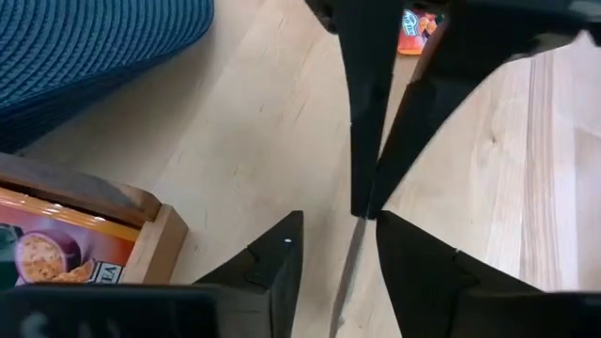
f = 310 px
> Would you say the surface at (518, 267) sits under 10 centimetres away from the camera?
Nope.
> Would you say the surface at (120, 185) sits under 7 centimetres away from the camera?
Nope.
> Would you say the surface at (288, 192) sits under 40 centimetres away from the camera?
Yep.
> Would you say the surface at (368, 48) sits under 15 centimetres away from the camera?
Yep.
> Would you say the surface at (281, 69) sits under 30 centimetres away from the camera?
Yep.
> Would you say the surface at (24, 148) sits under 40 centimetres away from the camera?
Yep.
